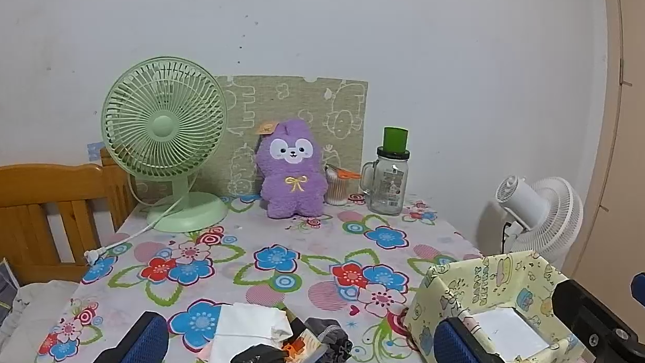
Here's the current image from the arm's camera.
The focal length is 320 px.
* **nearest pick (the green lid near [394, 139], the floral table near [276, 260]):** floral table
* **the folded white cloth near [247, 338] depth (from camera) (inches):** 11.4
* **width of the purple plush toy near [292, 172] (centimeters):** 12.7
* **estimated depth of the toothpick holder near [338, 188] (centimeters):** 70.4
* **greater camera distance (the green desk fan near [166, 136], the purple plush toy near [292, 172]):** purple plush toy
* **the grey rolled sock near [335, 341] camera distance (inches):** 12.3
